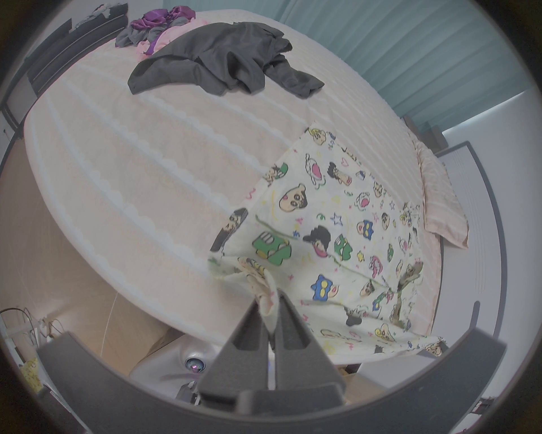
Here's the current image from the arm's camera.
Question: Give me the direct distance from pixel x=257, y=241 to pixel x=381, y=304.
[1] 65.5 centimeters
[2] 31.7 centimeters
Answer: 2

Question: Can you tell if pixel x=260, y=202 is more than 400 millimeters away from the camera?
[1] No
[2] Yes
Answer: 1

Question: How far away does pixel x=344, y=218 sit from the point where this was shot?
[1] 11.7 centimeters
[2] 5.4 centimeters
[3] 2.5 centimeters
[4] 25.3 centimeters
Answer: 4

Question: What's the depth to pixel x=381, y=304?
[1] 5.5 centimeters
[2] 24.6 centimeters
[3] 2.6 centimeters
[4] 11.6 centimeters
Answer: 2

